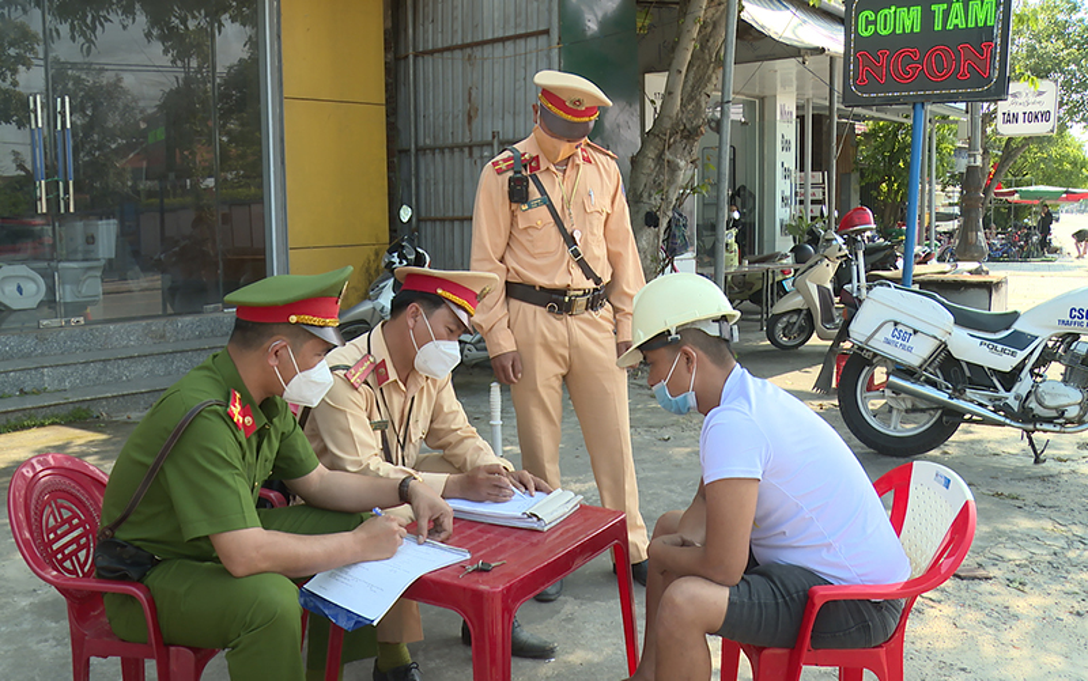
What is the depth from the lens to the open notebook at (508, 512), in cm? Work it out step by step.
Edges: (447, 504), (582, 498)
Real size across the line of sight ~ 38.8 cm
Size in the image = sqrt((582 - 447)**2 + (504 - 498)**2) = 135 px
Focal length ~ 930 px
Depth = focal length * real size / size in the image = 930 * 38.8 / 135 = 267.3 cm
